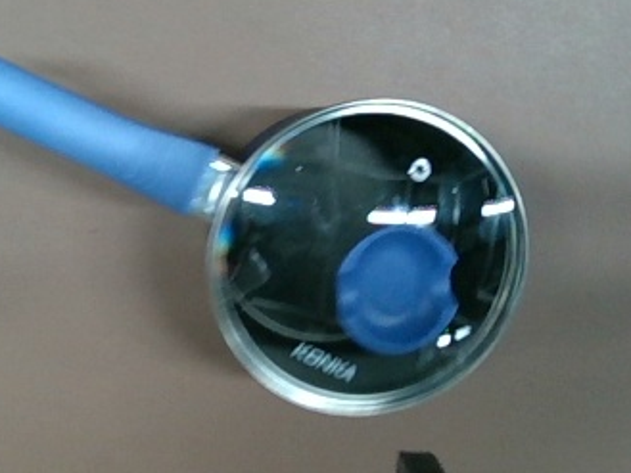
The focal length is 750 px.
viewer distance to the blue knob (cm): 34.7
the blue knob width (cm): 5.5
